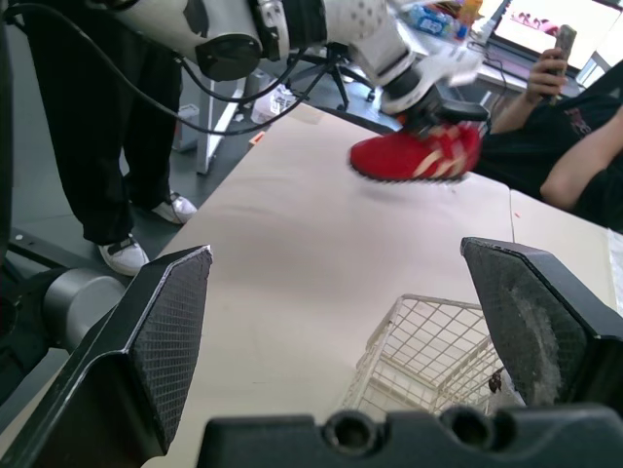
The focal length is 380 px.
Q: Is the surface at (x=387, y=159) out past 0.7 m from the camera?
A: no
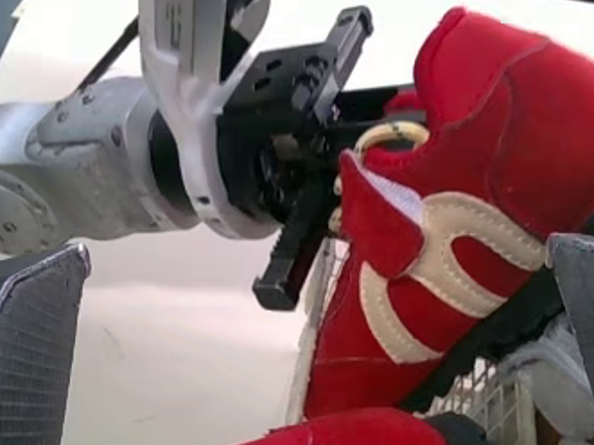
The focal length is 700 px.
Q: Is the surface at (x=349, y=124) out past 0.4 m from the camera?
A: no
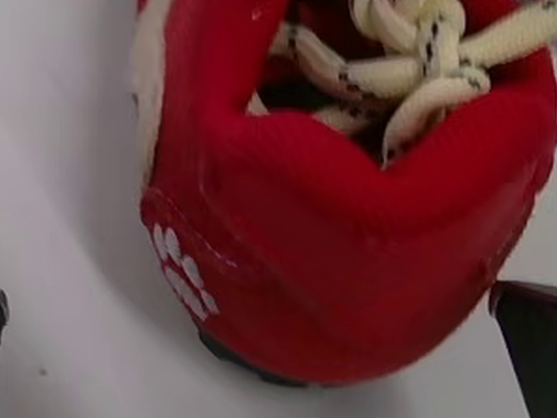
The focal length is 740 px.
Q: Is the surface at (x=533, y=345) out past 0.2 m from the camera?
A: no
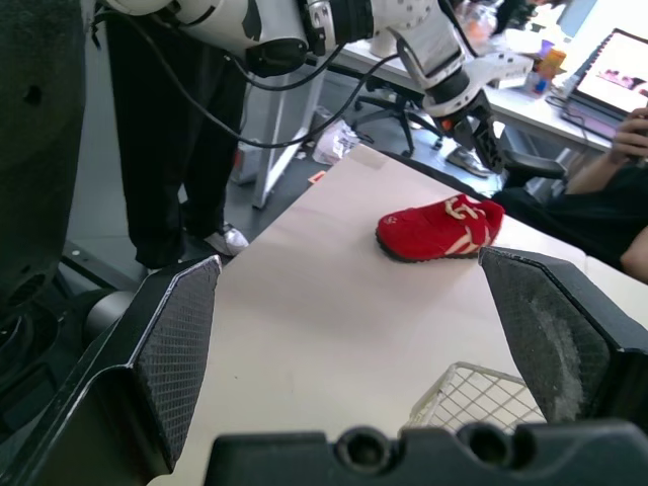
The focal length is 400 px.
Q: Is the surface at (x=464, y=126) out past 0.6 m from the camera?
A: no
